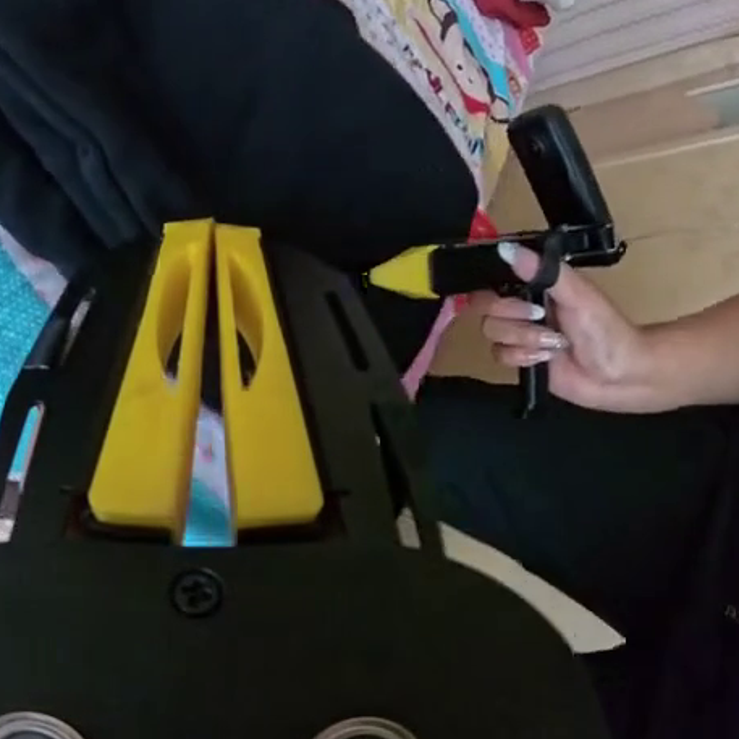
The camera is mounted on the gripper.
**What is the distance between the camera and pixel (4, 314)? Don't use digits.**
five inches

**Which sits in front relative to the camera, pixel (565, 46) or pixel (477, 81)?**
pixel (477, 81)

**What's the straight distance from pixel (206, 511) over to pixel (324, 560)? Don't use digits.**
five inches

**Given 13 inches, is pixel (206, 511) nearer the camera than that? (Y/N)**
Y

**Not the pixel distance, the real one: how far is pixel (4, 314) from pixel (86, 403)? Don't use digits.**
three inches

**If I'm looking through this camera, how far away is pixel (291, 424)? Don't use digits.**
three inches

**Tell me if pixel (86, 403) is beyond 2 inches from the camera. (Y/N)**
Y

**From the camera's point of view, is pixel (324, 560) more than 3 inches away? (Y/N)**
N

